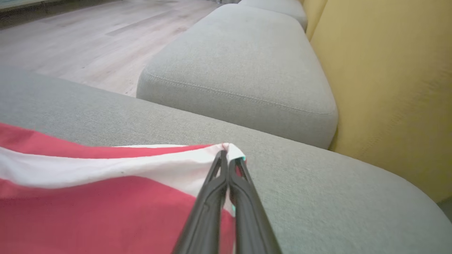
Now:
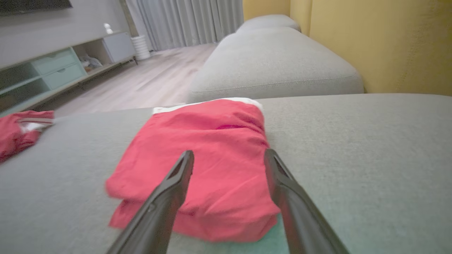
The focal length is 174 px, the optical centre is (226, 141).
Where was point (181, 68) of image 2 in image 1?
[170, 22]
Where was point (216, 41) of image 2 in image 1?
[220, 2]
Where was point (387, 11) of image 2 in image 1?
[392, 56]
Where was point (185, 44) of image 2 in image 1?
out of view
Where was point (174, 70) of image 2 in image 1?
[160, 22]
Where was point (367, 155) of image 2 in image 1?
out of view
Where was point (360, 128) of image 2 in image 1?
[288, 231]
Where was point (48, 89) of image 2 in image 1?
out of view
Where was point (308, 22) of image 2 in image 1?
[316, 21]
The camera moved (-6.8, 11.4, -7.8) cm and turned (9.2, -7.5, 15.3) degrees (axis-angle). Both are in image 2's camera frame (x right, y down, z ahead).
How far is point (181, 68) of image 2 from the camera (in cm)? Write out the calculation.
In image 1: (170, 22)
Lens distortion: small
Corrected for the turn = (170, 22) rotated by (-9.2, 7.5, -15.3) degrees = (175, 76)
Shift in y = 76 - 68 = 8 px, too small to triangulate
Estimated depth: about 217.2 cm
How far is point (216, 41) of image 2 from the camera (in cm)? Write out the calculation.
In image 1: (220, 2)
Lens distortion: small
Corrected for the turn = (220, 2) rotated by (-9.2, 7.5, -15.3) degrees = (213, 46)
Shift in y = 46 - 41 = 5 px, too small to triangulate
Estimated depth: about 338.9 cm
